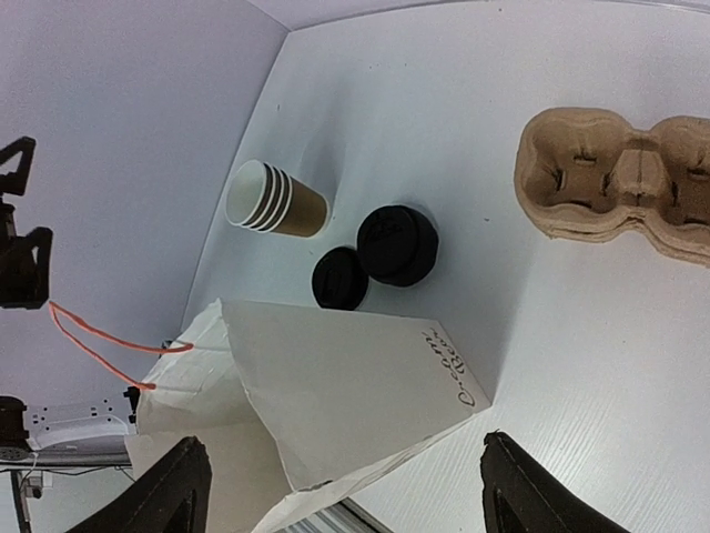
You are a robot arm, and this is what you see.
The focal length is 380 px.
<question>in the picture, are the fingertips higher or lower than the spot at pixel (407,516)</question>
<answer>higher</answer>
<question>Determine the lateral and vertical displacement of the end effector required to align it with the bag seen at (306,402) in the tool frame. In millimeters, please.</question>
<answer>left: 20 mm; down: 66 mm</answer>
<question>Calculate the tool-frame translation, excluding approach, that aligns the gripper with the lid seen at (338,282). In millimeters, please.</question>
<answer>left: 5 mm; down: 145 mm</answer>
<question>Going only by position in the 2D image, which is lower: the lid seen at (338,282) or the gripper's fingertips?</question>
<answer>the gripper's fingertips</answer>
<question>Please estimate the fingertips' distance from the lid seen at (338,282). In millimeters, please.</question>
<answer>393 mm</answer>
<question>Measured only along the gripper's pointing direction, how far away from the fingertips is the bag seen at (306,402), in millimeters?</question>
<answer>85 mm</answer>
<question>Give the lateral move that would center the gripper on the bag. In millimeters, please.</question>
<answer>left: 20 mm</answer>
